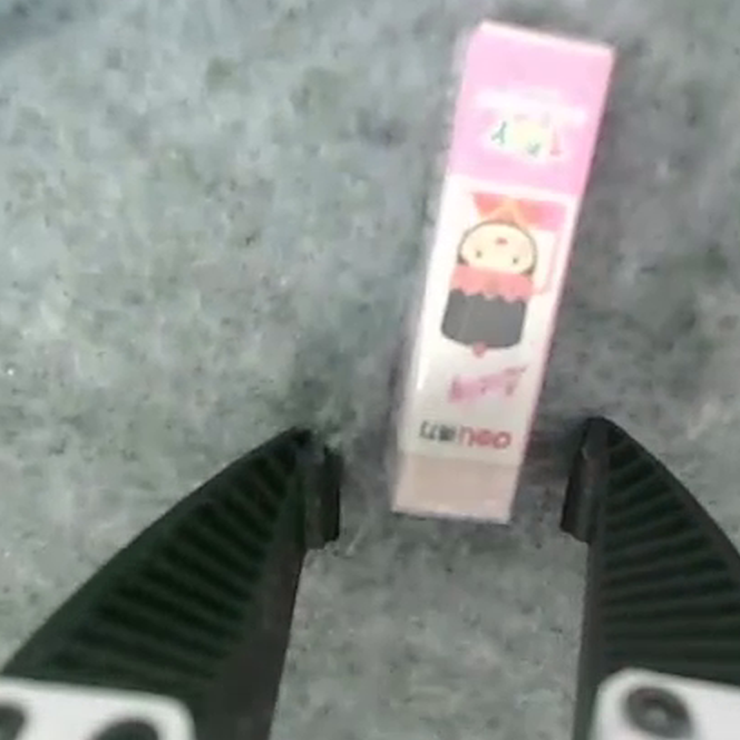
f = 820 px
| the pink box grip opening (centimetres) | 1.8 |
| the pink box range from camera (centimetres) | 10.3 |
| the pink box estimated length (centimetres) | 6.7 |
